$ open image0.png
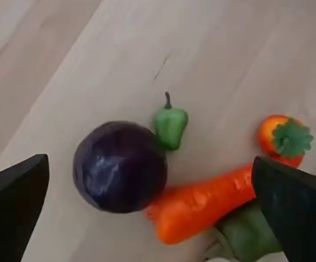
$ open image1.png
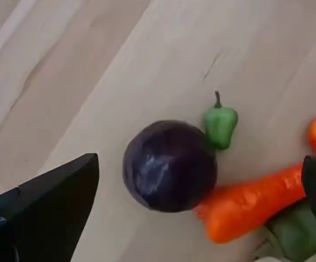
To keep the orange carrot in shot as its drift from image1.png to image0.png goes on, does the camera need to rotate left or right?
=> Left.
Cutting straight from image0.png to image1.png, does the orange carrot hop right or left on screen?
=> Right.
